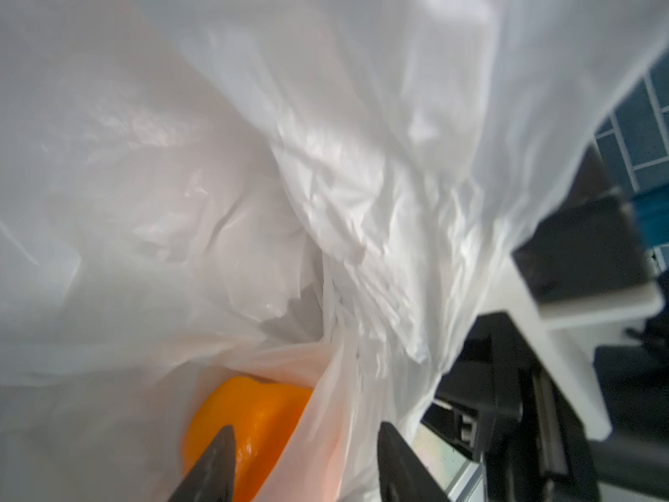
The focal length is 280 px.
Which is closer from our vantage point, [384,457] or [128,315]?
[384,457]

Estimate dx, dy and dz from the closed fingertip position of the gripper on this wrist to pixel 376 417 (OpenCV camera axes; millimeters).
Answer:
(30, 17, 44)

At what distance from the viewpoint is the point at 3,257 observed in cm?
10.3

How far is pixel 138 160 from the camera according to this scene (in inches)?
5.32

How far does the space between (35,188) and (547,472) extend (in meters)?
0.233

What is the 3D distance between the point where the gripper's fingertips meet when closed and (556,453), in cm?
9.6

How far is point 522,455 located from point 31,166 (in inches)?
9.32

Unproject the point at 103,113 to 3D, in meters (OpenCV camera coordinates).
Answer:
(-0.113, -0.063, 0.131)

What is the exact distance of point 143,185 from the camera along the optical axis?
0.443 ft

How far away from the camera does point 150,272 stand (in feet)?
0.429

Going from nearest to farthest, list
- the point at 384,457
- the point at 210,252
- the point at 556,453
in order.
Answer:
the point at 384,457
the point at 556,453
the point at 210,252

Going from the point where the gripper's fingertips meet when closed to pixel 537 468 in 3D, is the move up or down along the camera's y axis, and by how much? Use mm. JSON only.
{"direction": "down", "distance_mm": 20}

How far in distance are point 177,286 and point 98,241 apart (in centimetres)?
4.0

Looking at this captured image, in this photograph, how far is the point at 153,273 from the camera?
0.131m

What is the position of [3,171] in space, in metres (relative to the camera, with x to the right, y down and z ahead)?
(-0.141, -0.032, 0.108)

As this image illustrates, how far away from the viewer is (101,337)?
0.116 m

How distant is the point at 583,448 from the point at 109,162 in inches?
9.03

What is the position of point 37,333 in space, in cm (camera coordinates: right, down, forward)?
(-12.8, 3.3, 10.5)

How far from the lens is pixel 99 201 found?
0.124 meters

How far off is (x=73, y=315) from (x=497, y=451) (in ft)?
0.649

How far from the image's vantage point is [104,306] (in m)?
0.118

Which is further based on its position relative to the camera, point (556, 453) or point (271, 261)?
point (271, 261)

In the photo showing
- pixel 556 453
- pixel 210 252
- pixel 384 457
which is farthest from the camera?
pixel 210 252

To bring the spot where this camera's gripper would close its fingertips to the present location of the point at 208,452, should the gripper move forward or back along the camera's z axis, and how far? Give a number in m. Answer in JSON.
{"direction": "back", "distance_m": 0.017}

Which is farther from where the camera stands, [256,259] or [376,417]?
[256,259]

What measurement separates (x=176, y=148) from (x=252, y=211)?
0.161 feet

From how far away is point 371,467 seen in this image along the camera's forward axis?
0.418ft
